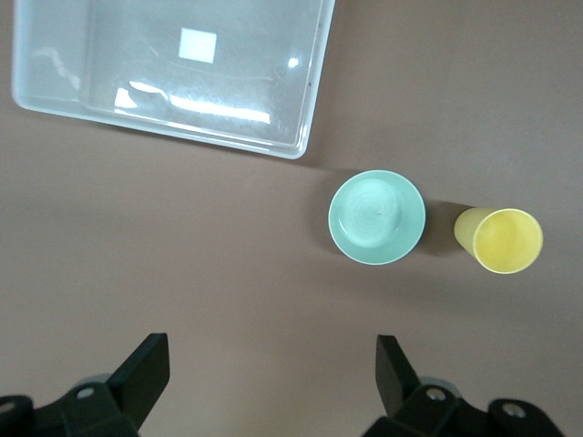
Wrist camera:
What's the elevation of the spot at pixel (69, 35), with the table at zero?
Its height is 2.4 centimeters.
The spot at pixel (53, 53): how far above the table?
Its height is 4.6 centimeters.
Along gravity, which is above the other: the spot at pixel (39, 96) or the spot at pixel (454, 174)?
It's the spot at pixel (39, 96).
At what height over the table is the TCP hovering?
I'd estimate 32.8 centimeters.
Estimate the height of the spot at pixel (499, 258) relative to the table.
Its height is 4.8 centimeters.
